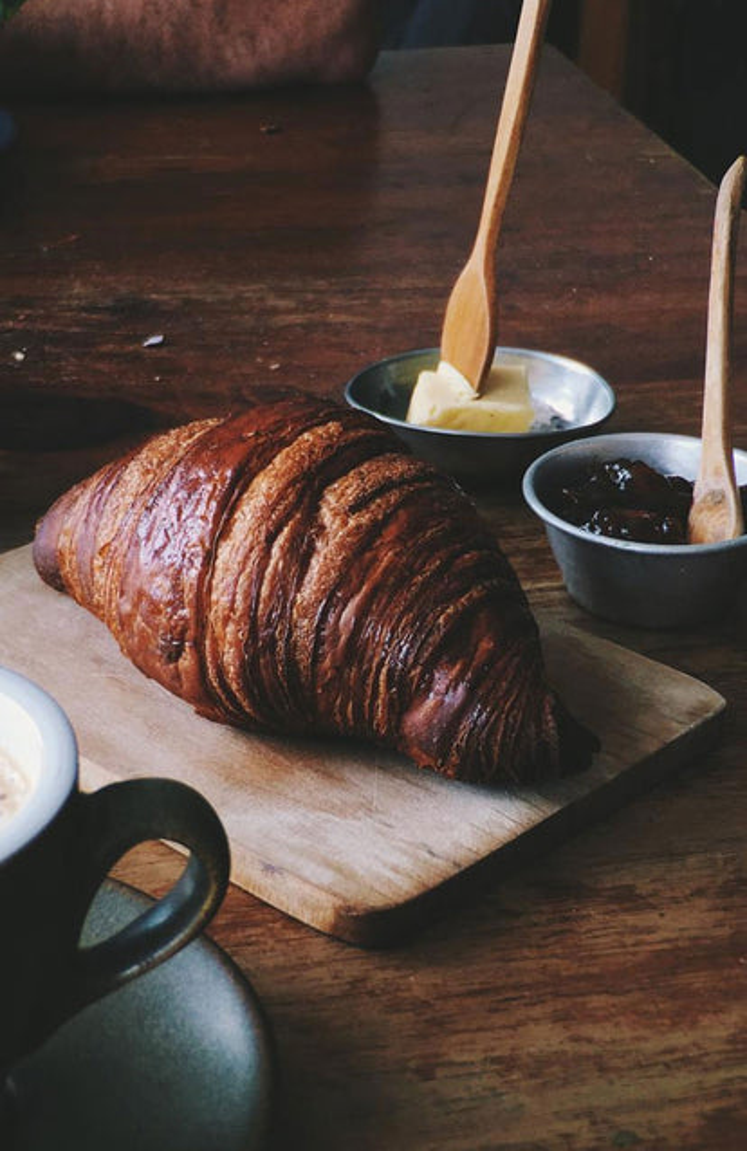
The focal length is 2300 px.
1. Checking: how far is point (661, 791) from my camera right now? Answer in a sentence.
Its depth is about 59.6 cm.
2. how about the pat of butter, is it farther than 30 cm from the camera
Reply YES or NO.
YES
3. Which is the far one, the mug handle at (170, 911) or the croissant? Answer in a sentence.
That would be the croissant.
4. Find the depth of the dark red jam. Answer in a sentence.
I'd estimate 67.1 cm.
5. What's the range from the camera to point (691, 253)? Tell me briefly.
Roughly 97.9 cm from the viewpoint.
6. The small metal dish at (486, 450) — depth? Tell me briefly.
Depth: 73.4 cm.
